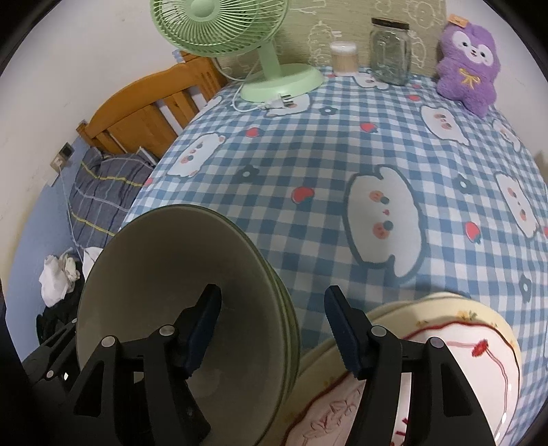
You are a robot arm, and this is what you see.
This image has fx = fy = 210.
Input: Which is farther away in this picture, the checked tablecloth at (x=342, y=137) or the fan at (x=274, y=79)?
Output: The fan
Input: Is point (x=346, y=158) less than 9.1 cm out from the lens? (yes/no)
Output: No
Input: farther from camera: point (x=92, y=231) or point (x=117, y=293)?
Output: Point (x=92, y=231)
Input: What depth would a depth sensor at the camera report for point (x=245, y=165)?
Output: About 25.0 cm
Input: What depth would a depth sensor at the camera report for point (x=256, y=55)?
Output: About 37.6 cm
Input: Estimate how far from the lens point (x=167, y=159) is.
Output: About 31.4 cm
